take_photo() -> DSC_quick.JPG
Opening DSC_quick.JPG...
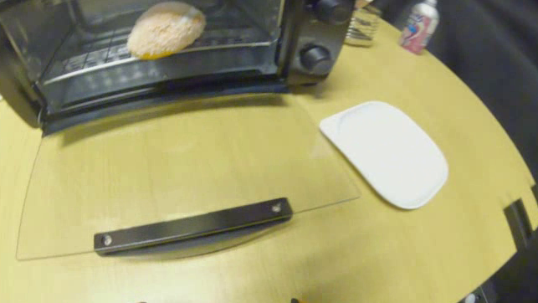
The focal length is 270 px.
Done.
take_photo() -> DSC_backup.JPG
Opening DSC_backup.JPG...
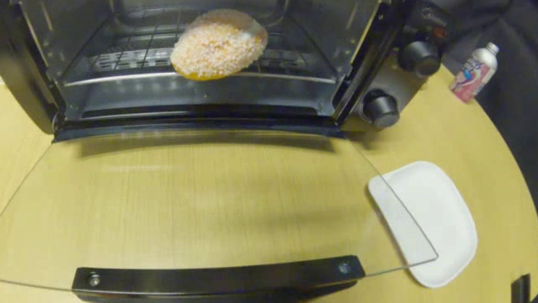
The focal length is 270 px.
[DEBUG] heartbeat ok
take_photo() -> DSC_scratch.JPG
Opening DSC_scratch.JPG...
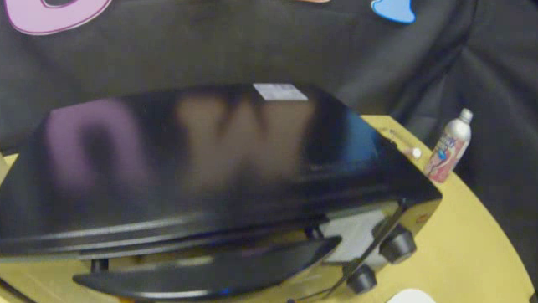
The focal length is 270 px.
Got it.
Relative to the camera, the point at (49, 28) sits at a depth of 0.368m.
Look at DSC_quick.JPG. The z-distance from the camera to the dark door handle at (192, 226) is 0.186m.
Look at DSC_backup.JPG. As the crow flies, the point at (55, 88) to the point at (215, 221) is 0.190m.
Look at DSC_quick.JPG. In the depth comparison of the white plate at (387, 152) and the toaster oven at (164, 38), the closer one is the toaster oven.
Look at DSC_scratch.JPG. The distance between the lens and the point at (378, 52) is 0.634m.
